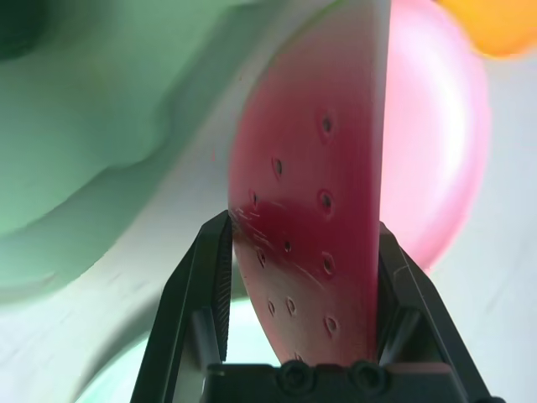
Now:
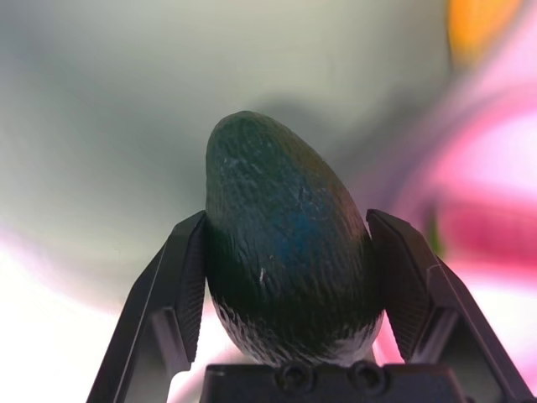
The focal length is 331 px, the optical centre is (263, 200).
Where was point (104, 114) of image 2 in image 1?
out of view
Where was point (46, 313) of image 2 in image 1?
out of view
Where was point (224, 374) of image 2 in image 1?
on the gripper
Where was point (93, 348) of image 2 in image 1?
out of view
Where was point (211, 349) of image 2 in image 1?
[110, 315]
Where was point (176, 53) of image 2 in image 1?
out of view
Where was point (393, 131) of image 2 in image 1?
[239, 50]
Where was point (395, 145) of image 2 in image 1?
[246, 65]
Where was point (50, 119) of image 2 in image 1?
out of view
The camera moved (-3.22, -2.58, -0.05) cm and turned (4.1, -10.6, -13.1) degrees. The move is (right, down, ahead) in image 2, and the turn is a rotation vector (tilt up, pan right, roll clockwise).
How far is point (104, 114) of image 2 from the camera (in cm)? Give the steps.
Same point in image 1: out of view, so can't triangulate
Depth by eye ≈ 14.4 cm
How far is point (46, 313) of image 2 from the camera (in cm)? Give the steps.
Same point in image 1: out of view, so can't triangulate
Depth by eye ≈ 16.1 cm
